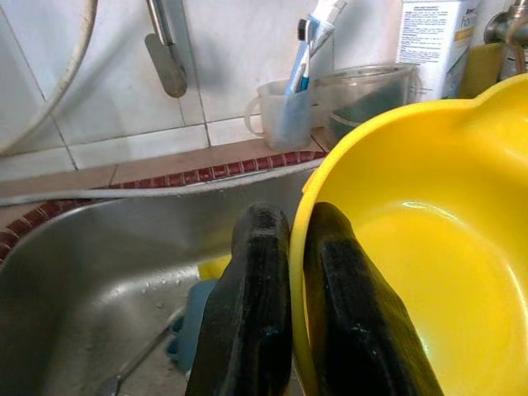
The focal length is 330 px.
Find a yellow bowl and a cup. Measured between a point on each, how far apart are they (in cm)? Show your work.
Yellow bowl: pixel (427, 181), depth ~ 13.5 cm
Cup: pixel (285, 113), depth ~ 42.1 cm
Gap in the image plane ~ 10.7 cm
Depth gap = 42.1 - 13.5 = 28.6 cm
Distance = sqrt(gap in the image plane**2 + depth gap**2) = sqrt(10.7**2 + 28.6**2) = 30.5 cm
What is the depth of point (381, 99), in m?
0.385
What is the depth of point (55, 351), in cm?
36.8
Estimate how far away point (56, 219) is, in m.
0.383
